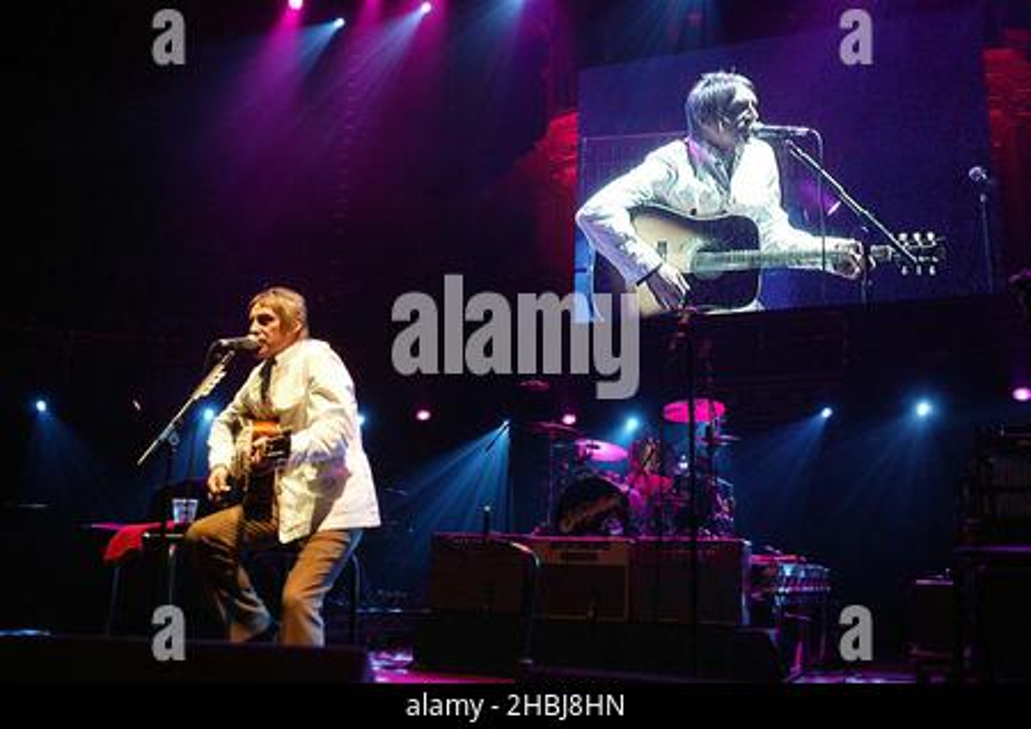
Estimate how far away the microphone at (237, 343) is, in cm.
483.2
